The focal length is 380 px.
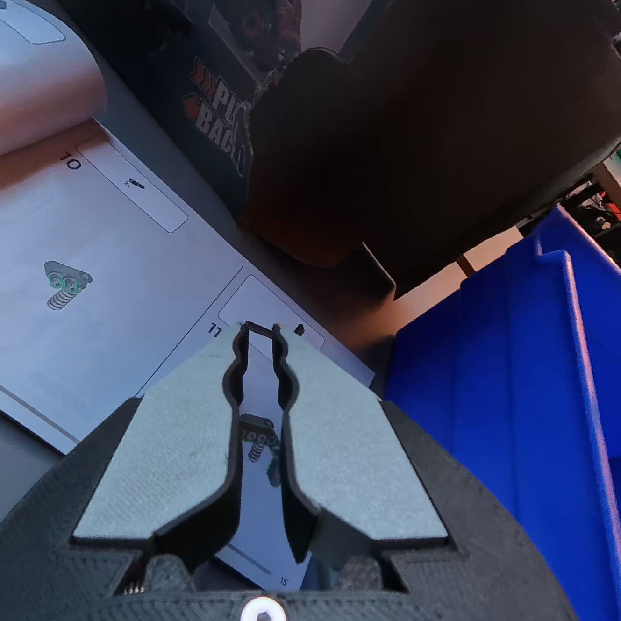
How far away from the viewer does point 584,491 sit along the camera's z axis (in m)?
0.104

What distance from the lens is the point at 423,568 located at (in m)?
0.058

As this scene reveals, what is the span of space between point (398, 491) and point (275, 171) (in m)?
0.163

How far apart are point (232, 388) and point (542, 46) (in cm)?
15.5

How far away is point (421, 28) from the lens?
0.148 m

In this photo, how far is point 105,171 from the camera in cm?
17.2

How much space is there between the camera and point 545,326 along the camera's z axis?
0.153m

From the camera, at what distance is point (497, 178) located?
0.200 m

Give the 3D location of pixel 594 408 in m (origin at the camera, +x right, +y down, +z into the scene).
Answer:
(0.080, 0.030, 0.117)

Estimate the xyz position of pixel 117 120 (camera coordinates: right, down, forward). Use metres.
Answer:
(-0.100, -0.094, 0.195)

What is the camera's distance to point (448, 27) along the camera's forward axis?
0.149 metres

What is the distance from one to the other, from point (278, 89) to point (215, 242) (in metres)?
0.070

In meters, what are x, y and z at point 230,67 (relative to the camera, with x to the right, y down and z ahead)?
(-0.037, -0.103, 0.177)

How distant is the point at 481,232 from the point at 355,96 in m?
0.100

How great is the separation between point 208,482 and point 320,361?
5.3 centimetres

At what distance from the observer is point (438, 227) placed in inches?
9.17

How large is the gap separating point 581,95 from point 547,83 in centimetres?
1.6

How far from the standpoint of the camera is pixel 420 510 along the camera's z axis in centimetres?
6.8
